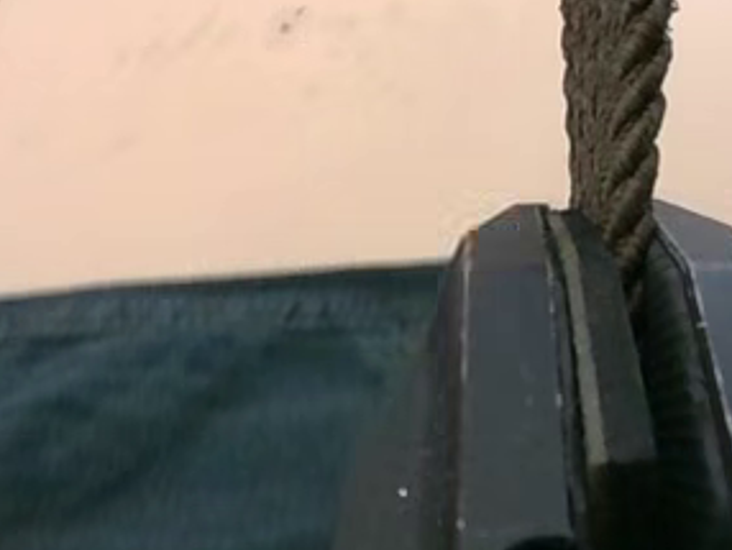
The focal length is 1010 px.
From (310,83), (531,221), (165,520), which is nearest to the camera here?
(531,221)

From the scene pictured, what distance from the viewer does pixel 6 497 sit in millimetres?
248

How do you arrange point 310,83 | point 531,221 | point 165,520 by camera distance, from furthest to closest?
point 310,83
point 165,520
point 531,221

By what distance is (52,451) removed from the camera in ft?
0.83

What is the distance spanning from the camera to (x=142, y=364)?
0.881 ft

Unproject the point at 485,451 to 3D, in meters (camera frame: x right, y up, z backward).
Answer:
(0.007, -0.011, -0.061)

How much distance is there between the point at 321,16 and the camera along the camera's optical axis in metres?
0.41

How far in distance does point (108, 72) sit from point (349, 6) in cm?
9.8

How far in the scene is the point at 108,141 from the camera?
36.8 cm

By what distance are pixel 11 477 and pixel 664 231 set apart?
0.686 feet

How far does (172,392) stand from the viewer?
26.2 cm

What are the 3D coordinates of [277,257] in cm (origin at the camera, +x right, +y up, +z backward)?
(-2.5, 0.6, -30.1)

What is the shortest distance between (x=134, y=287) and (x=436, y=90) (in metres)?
0.13

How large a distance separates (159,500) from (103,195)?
0.13 meters

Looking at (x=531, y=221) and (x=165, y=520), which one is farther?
(x=165, y=520)

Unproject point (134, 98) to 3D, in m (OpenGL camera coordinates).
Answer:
(-0.086, 0.067, -0.388)

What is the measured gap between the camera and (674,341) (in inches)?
2.67

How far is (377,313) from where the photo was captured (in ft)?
0.89

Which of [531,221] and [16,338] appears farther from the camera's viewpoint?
[16,338]

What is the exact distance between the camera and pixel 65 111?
0.39 metres

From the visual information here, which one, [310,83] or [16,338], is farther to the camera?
[310,83]

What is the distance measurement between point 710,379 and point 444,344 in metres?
0.02
